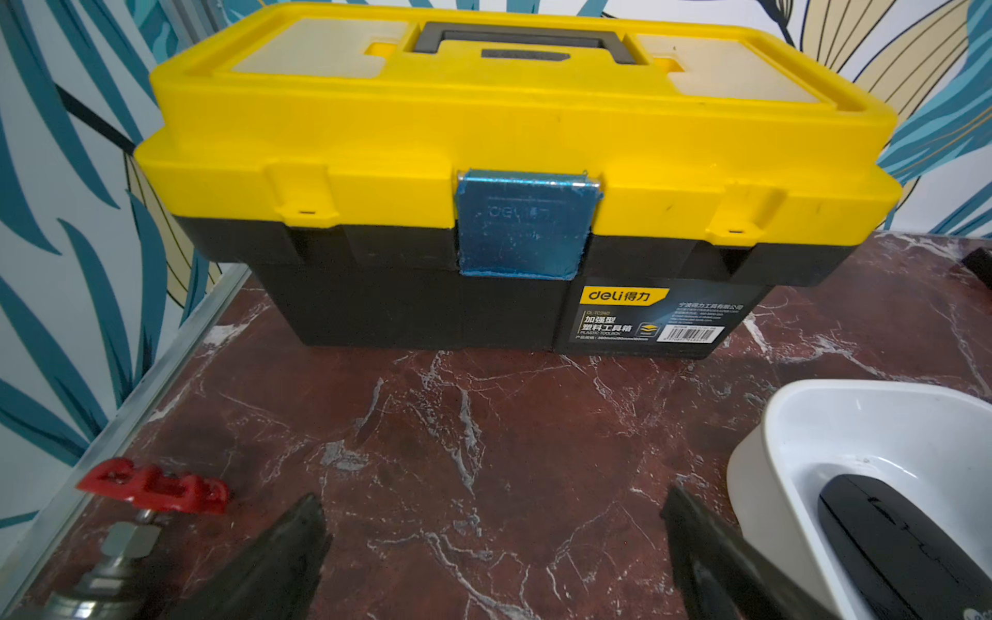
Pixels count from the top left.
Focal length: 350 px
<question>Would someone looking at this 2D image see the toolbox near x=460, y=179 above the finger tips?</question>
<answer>Yep</answer>
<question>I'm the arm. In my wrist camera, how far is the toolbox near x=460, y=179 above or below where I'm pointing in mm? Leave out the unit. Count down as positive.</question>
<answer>-67</answer>
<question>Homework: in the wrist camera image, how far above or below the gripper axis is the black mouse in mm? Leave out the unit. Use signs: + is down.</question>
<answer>+105</answer>
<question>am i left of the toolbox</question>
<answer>Nope</answer>
